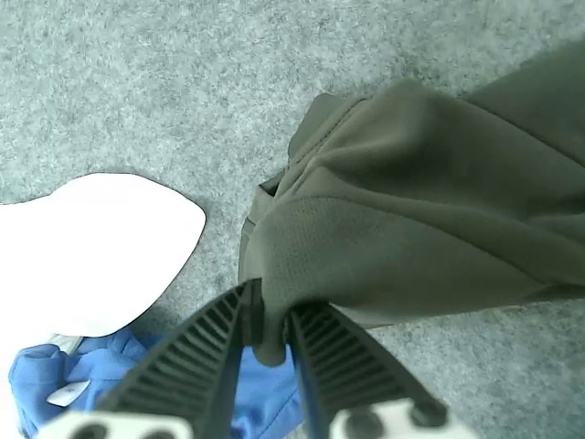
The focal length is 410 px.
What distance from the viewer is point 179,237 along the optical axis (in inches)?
9.65

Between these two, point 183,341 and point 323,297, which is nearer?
point 183,341

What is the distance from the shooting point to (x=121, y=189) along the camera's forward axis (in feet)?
0.845

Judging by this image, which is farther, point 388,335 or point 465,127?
point 388,335

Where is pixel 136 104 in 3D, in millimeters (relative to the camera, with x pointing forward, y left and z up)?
(263, 98, 73)

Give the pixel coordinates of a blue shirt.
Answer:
[101,390]

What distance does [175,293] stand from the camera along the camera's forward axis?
25.3cm

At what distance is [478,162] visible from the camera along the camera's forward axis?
181mm

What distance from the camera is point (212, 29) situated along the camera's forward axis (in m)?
0.251

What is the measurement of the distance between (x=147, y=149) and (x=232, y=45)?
8.3cm

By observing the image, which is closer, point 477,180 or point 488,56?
point 477,180

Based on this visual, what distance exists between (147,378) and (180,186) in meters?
0.177

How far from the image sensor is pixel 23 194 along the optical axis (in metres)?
0.289

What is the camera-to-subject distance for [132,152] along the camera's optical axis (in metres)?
0.264

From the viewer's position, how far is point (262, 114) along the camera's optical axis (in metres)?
0.241

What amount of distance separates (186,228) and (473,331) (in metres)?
0.166

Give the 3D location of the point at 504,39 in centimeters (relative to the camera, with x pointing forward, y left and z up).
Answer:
(20.7, -10.6, 9.0)

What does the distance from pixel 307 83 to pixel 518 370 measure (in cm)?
18.4
